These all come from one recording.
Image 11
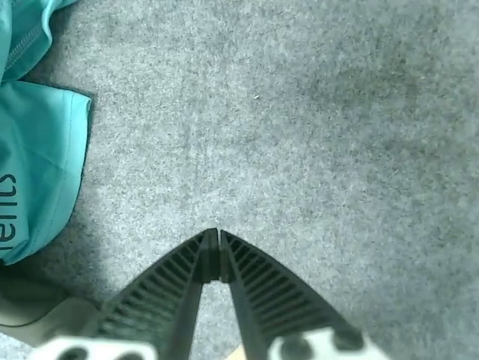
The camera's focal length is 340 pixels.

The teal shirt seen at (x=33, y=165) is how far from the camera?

about 20.3 cm

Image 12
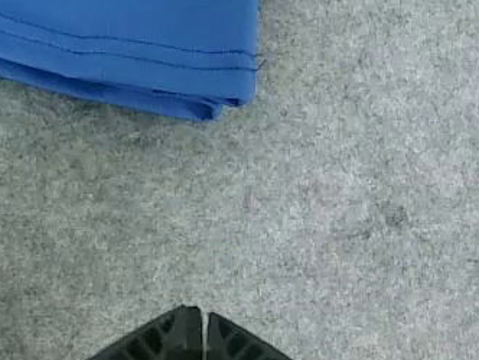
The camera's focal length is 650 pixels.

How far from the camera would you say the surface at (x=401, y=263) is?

about 32.8 cm

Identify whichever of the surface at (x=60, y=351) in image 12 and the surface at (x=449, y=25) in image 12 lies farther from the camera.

the surface at (x=449, y=25) in image 12

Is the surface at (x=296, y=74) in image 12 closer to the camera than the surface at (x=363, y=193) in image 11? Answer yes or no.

no

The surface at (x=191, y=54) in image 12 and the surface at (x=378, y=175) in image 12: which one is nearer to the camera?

the surface at (x=191, y=54) in image 12

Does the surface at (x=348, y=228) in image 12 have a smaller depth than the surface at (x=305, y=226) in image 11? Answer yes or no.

no

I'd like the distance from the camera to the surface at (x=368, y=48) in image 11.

about 18.9 cm

